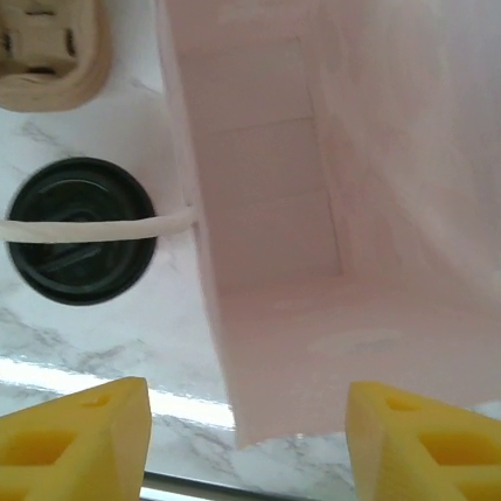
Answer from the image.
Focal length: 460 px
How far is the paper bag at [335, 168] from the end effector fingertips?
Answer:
Roughly 11.4 in
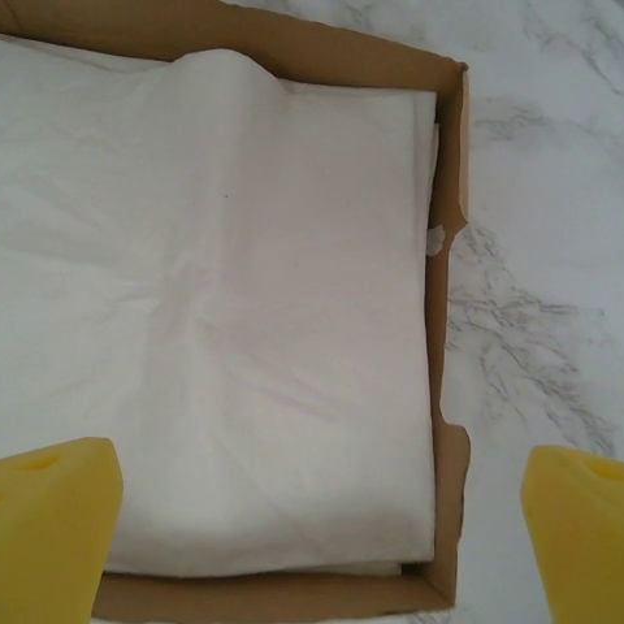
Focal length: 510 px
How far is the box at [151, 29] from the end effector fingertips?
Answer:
Roughly 7.4 in
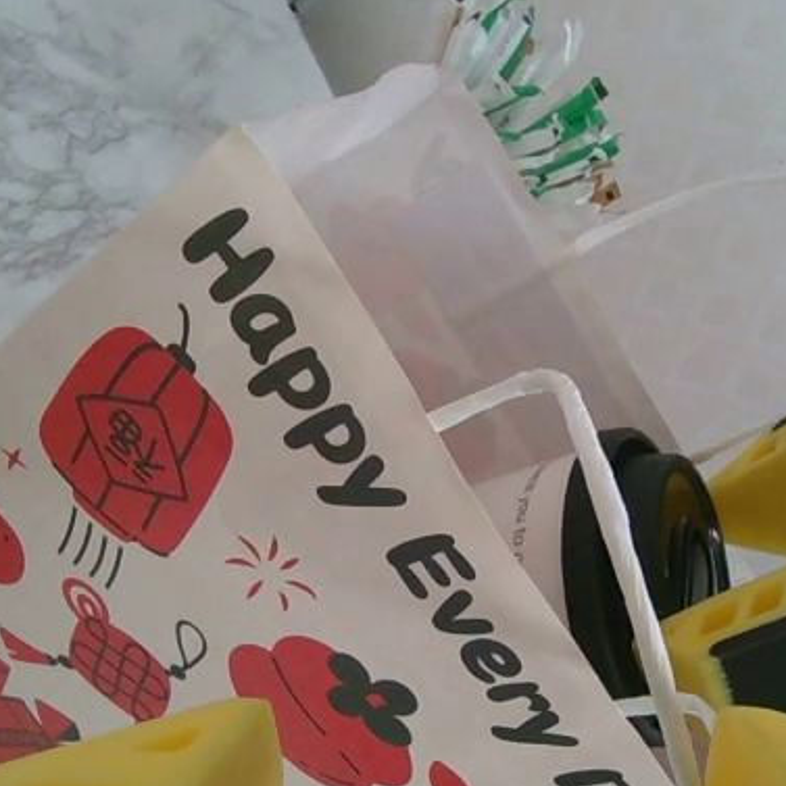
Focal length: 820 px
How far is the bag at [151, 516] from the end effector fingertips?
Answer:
Roughly 5.4 in
